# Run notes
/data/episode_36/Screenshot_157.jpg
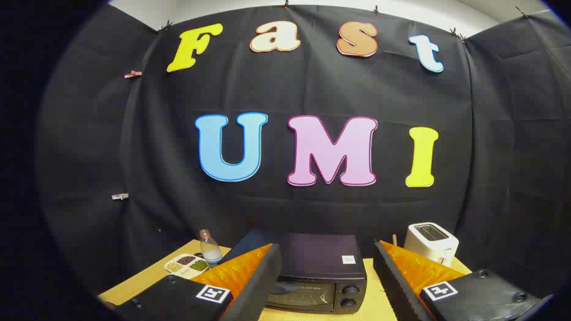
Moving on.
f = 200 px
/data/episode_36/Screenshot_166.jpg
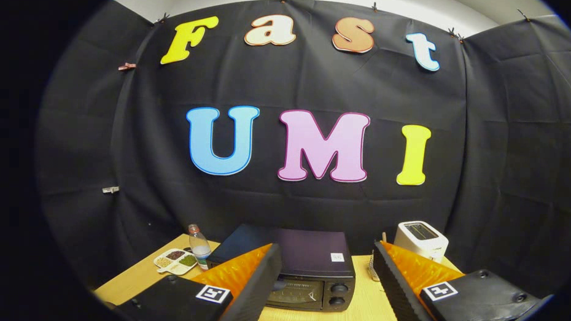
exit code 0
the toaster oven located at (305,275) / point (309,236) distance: 18 cm
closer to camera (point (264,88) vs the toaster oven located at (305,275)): the toaster oven located at (305,275)
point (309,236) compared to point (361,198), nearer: point (309,236)
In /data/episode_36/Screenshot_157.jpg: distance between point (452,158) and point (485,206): 38 cm
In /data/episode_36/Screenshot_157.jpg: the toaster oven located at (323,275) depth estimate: 34 cm
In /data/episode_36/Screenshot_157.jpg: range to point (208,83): 86 cm
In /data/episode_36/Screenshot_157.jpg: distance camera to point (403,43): 74 cm
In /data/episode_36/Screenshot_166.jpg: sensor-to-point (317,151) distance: 78 cm
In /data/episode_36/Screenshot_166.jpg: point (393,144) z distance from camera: 76 cm
